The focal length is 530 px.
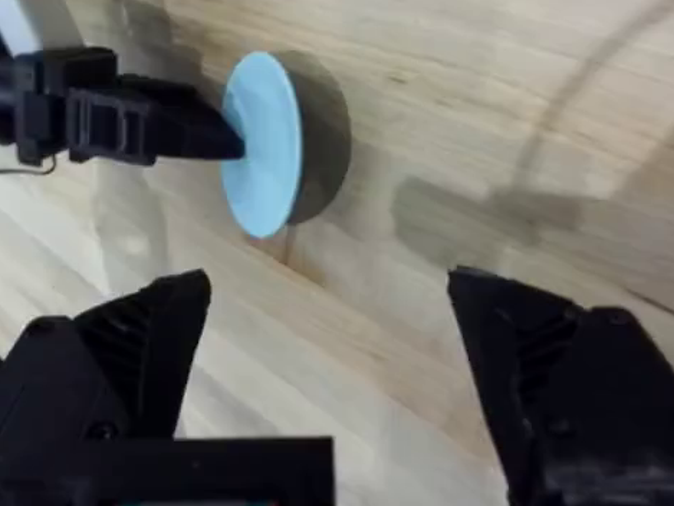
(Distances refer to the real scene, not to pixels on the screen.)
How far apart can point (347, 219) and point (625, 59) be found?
0.172m

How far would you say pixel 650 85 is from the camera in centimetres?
23.3

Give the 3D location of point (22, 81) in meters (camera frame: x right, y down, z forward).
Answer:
(-0.180, -0.099, 0.295)

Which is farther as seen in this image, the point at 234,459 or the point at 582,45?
the point at 582,45

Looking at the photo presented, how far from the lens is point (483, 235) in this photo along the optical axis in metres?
0.291

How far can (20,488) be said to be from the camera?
0.104m

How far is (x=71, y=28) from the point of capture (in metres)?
0.328

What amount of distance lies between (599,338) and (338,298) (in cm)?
22.4

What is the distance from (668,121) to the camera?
23.2 cm

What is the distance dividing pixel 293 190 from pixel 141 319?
16.6 centimetres

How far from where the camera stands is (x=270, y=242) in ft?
1.241

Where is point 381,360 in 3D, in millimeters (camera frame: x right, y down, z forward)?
(29, 71, 350)

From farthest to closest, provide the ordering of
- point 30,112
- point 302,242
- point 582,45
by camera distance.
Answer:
1. point 302,242
2. point 30,112
3. point 582,45

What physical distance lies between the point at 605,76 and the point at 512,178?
0.062 metres

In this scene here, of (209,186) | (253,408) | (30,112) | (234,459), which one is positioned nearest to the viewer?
(234,459)

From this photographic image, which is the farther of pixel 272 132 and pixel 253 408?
pixel 253 408

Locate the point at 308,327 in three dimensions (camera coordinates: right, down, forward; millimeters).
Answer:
(-21, 53, 379)

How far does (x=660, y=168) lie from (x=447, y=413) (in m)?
0.183

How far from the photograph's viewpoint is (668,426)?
117 millimetres

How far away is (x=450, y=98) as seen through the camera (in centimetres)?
28.2

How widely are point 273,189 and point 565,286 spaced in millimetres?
176

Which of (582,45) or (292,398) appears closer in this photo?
(582,45)

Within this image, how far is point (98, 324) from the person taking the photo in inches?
6.14
